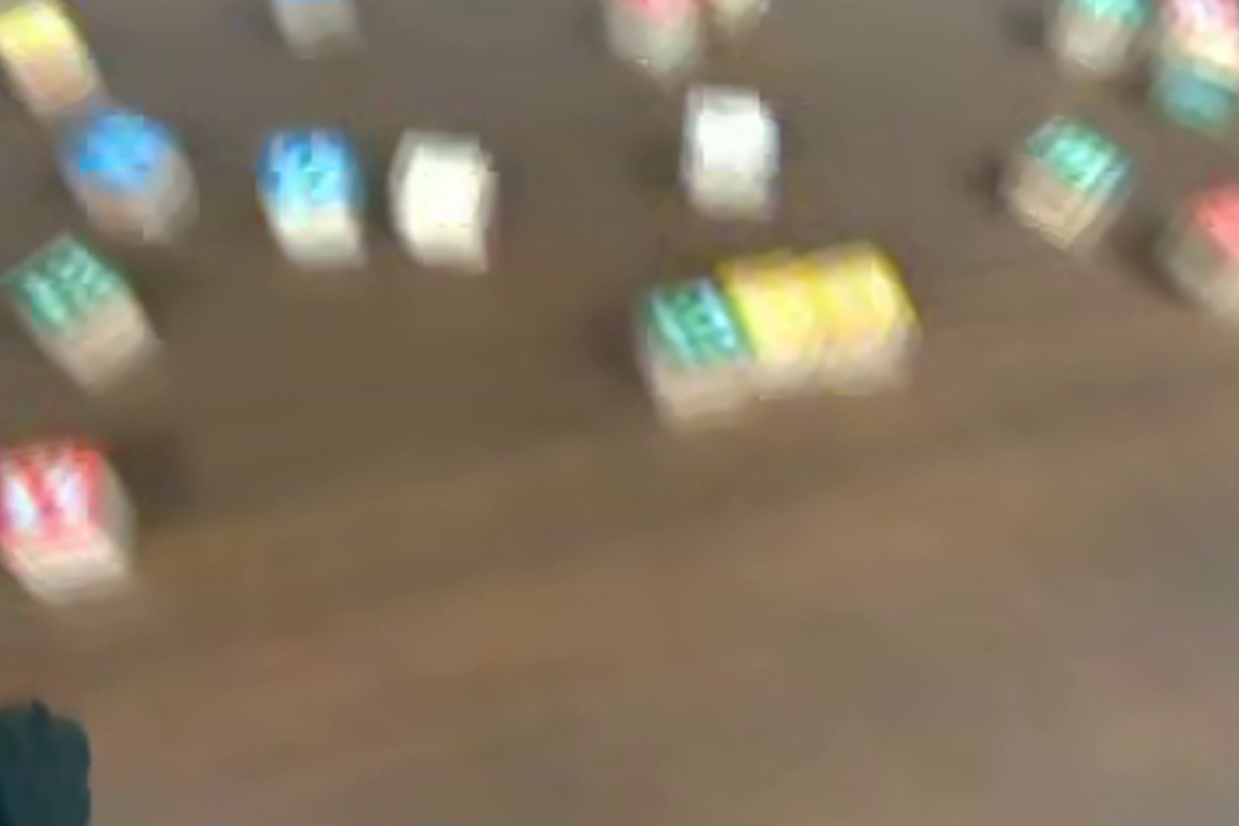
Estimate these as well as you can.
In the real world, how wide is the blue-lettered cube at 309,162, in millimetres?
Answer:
Roughly 38 mm.
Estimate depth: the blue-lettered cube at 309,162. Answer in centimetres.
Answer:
The camera is 43.7 cm from the blue-lettered cube at 309,162.
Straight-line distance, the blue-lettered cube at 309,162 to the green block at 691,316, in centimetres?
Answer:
Best guess: 16.1 cm.
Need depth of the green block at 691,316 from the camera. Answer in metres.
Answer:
0.404 m.
